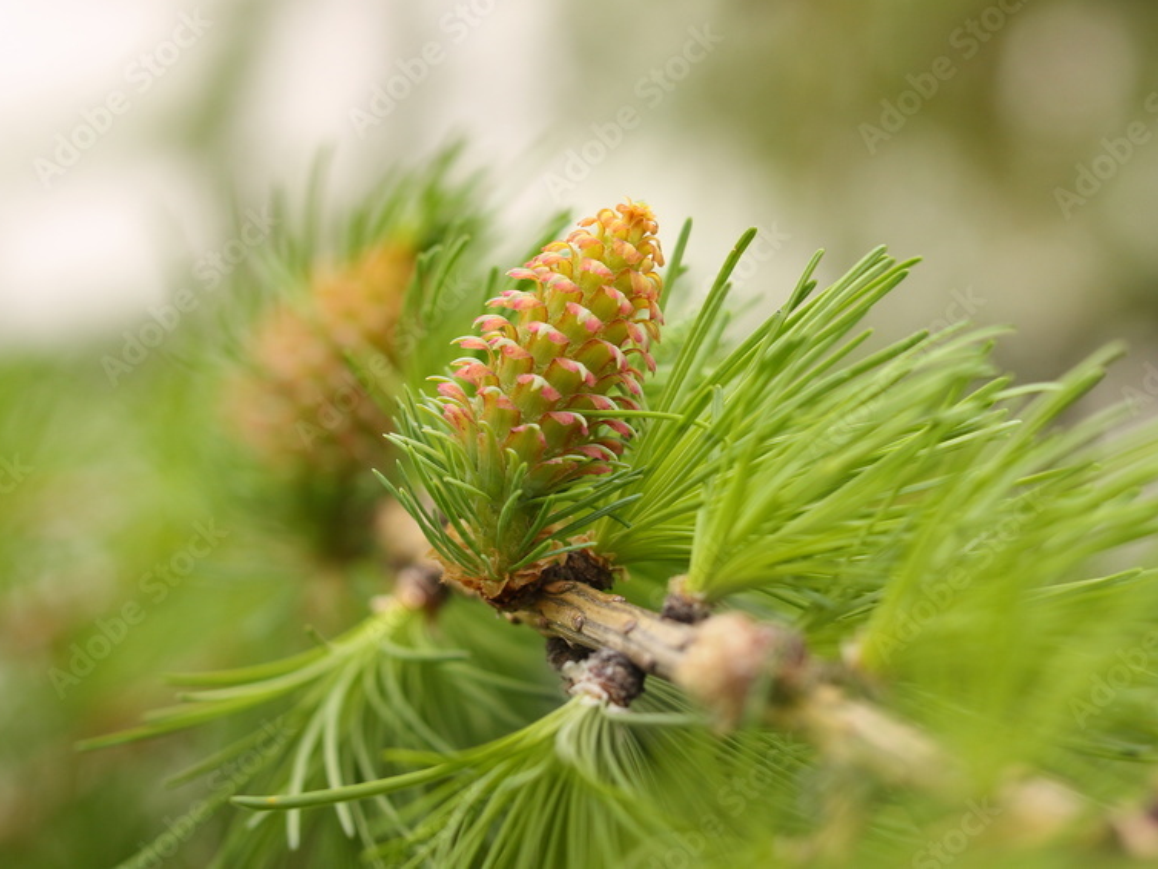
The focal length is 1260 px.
farthest of the spot at (347,587) and the spot at (807,320)	The spot at (347,587).
farther from lens, the spot at (329,364) or the pink pine cone located at (564,352)	The spot at (329,364).
the pink pine cone located at (564,352) to the spot at (347,587) straight line	61 millimeters.
Euclidean the spot at (807,320)–the spot at (329,364)	59 millimeters.
the spot at (512,337) distance to camera	106 millimeters.
